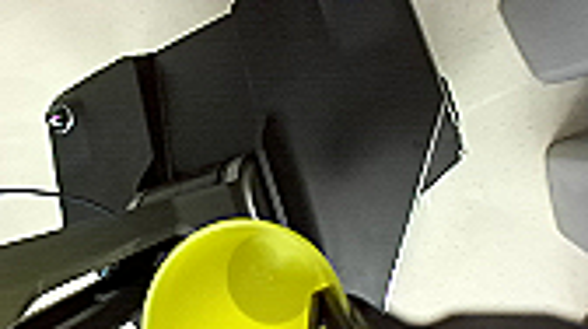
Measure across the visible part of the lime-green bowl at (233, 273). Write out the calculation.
True size ≈ 7.9 cm
Edge pixels: (155, 273), (334, 273)
Size in the image = 334 - 155 = 179 px
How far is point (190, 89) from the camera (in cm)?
53.7
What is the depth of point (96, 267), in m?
0.197
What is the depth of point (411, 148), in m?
0.379
